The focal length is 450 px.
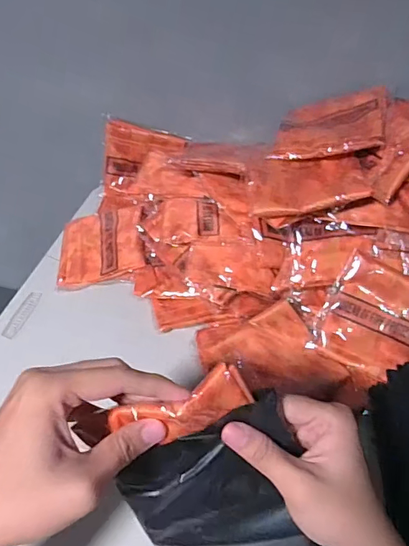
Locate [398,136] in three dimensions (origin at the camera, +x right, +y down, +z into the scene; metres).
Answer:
(0.206, -0.144, 0.485)

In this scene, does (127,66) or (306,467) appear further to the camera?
(127,66)

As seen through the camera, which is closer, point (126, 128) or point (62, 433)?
point (62, 433)

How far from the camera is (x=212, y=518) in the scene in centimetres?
32.5

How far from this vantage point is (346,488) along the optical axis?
278mm

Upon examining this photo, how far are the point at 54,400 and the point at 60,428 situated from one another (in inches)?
0.68

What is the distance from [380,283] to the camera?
0.506 meters

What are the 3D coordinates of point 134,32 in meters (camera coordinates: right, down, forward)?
(-0.167, -0.569, 1.114)

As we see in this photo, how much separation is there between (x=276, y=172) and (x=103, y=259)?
26.6 centimetres

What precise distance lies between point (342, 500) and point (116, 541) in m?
0.223

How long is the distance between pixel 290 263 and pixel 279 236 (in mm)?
36

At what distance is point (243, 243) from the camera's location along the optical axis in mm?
563

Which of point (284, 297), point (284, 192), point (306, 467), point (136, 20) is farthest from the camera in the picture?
point (136, 20)

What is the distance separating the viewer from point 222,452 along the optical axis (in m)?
0.299

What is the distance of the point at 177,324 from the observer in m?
0.565

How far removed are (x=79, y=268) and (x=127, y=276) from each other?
70 mm

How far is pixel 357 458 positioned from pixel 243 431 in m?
0.078

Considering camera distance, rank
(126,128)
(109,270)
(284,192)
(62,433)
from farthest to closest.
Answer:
(126,128), (109,270), (284,192), (62,433)

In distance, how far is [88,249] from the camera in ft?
2.091

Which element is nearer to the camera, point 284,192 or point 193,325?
point 284,192

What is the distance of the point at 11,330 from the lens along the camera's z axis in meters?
0.560

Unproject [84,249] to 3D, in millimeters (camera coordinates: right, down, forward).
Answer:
(-168, -31, 637)

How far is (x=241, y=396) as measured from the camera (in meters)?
0.283
